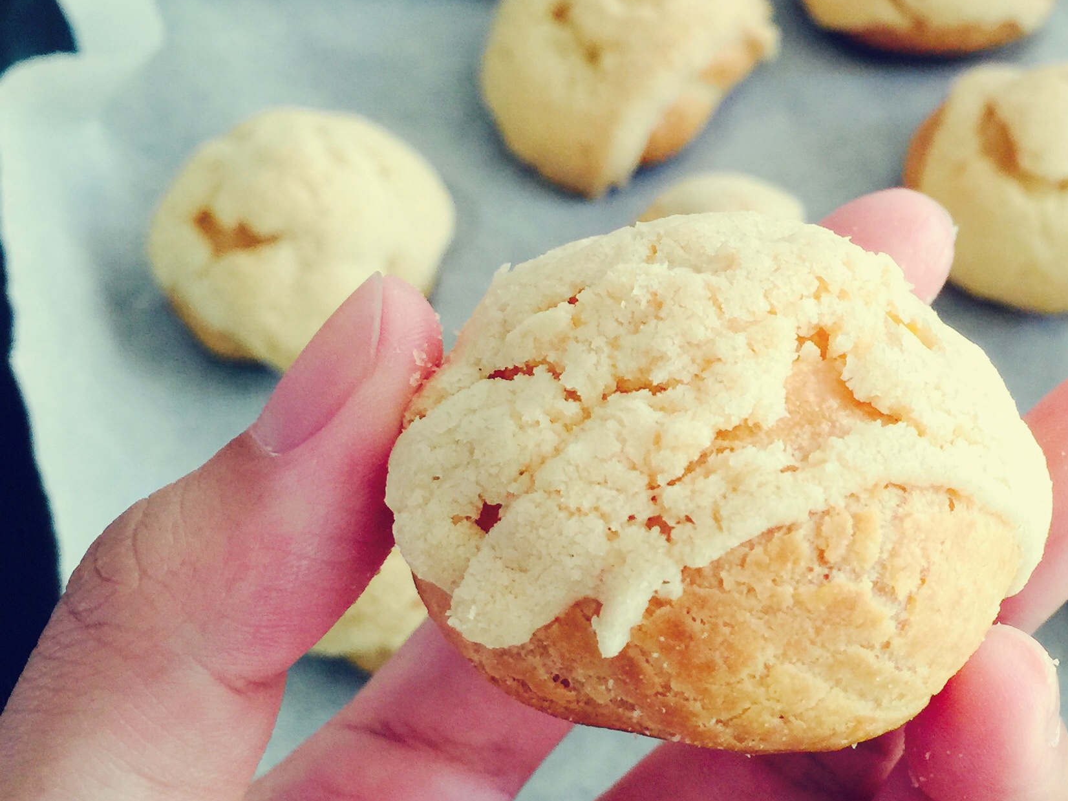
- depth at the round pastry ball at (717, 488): 6.8 inches
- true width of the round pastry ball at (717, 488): 2.3 inches
